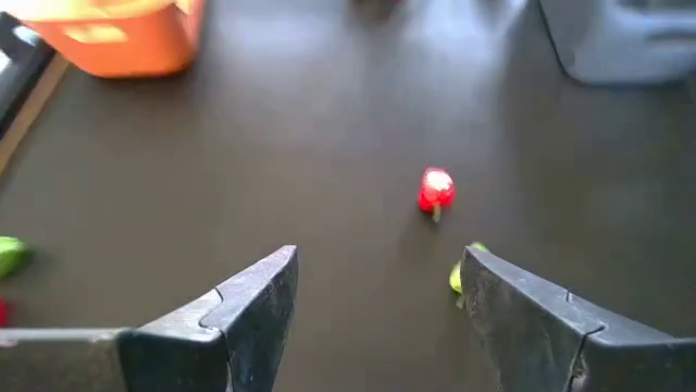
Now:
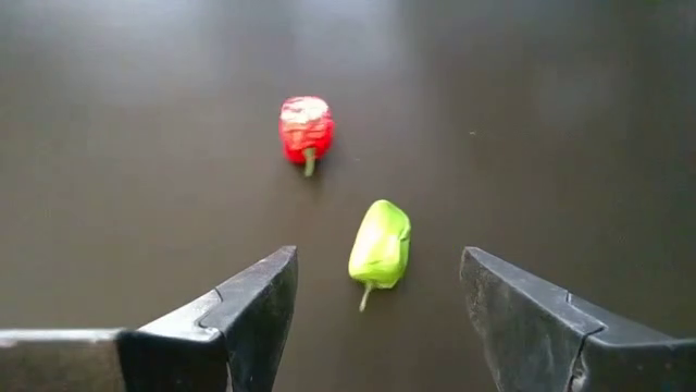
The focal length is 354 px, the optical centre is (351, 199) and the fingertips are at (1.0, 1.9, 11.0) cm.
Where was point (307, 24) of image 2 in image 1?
[441, 119]
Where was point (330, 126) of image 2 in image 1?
[452, 191]
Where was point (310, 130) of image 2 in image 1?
[442, 192]
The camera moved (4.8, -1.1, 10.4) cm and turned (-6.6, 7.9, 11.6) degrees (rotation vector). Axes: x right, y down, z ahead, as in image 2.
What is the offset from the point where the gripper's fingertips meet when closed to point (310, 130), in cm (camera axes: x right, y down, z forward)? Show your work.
In image 1: (442, 192)
Lens distortion: small
With the camera's turn undone = (442, 192) rotated by (6.6, -7.9, -11.6) degrees = (385, 139)
Shift in x = 385 - 310 = 75 px
Pixels from centre = 385 - 351 = 34 px
Depth = (focal length * move right - pixels from centre * move ahead) / shift = (354 * 4.8 - 34 * 10.4) / 75 = (1699.2 - 353.6) / 75 = 1345.6 / 75 = 17.9 cm
Right of the camera = (x - centre x) * depth / focal length = (310 - 351) * 17.9 / 354 = -2.1 cm
Down from the camera = (y - centre y) * depth / focal length = (130 - 199) * 17.9 / 354 = -3.5 cm
From the fingertips = (right, down, depth) - fingertips = (-2.1, -3.5, 17.9) - (1.0, 1.9, 11.0) = (-3.1, -5.4, 6.9) cm
Between the fingers? no
